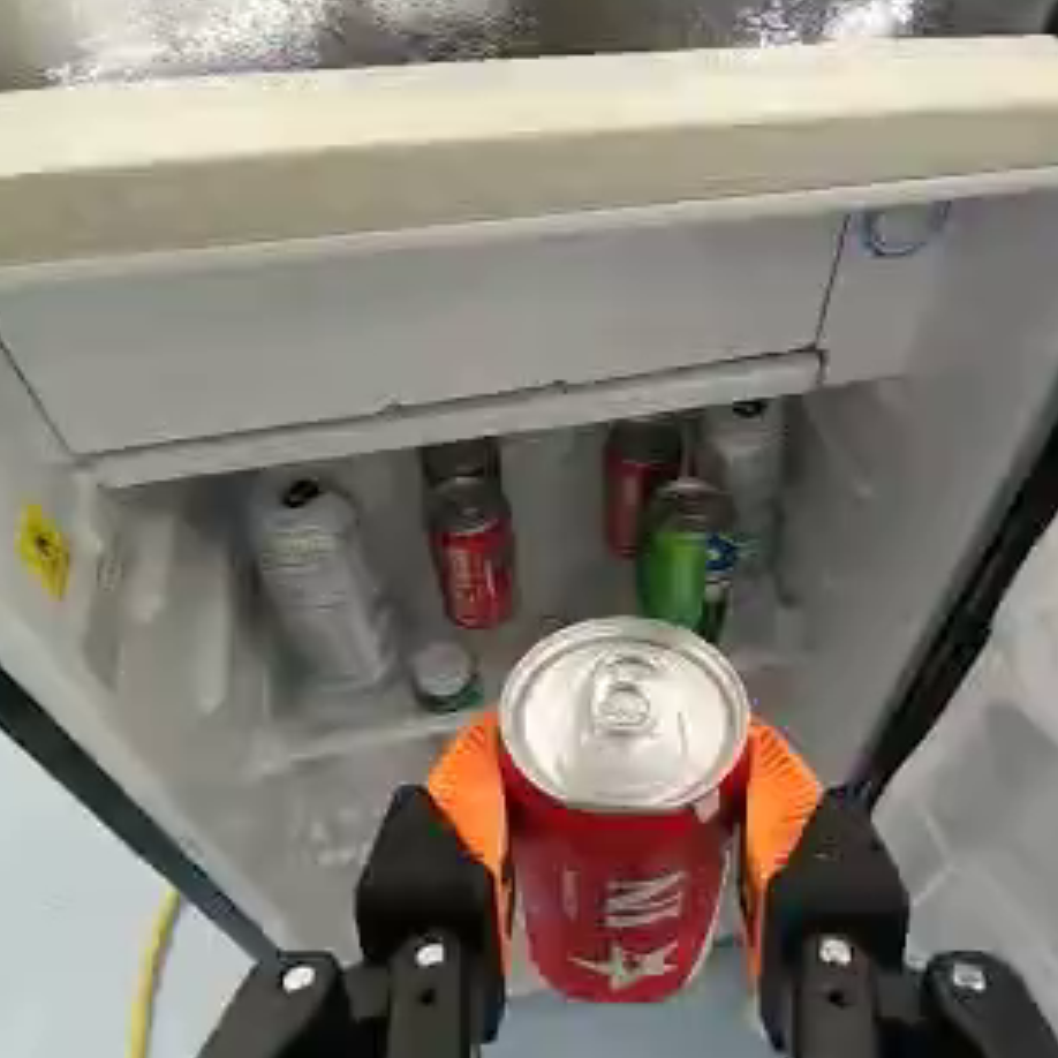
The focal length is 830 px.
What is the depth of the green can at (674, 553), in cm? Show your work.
Real size ≈ 6.1 cm
Endpoints: (642, 548), (734, 565)
Size in pixels = √((734 − 642)² + (565 − 548)²) = 94 px
Depth = focal length × real size / size in pixels = 830 × 6.1 / 94 = 53.9 cm
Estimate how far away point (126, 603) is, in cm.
38.3
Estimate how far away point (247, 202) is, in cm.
20.3
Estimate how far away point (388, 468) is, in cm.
53.7
